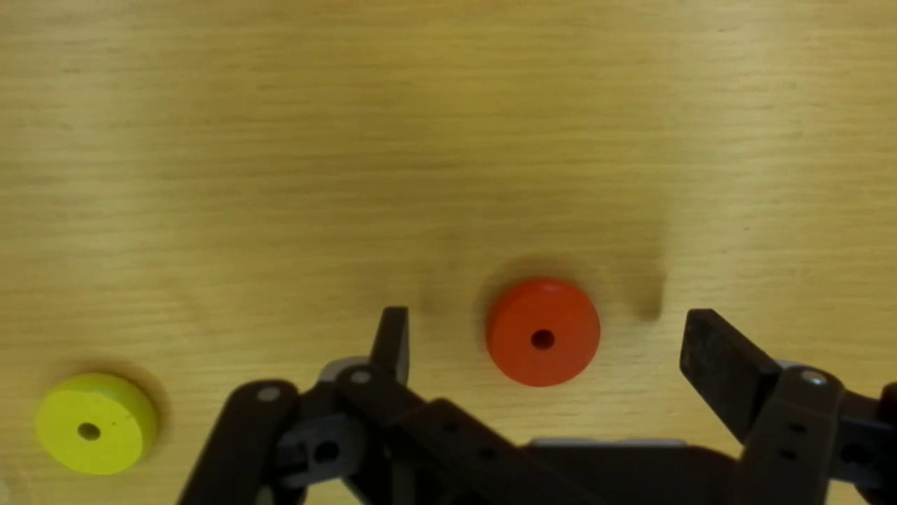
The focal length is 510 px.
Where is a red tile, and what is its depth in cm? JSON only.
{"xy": [544, 319], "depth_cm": 16.5}
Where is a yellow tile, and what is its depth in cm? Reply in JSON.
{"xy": [96, 424], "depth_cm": 17.5}
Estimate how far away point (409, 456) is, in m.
0.091
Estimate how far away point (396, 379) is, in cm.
11.7
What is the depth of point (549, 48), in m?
0.146
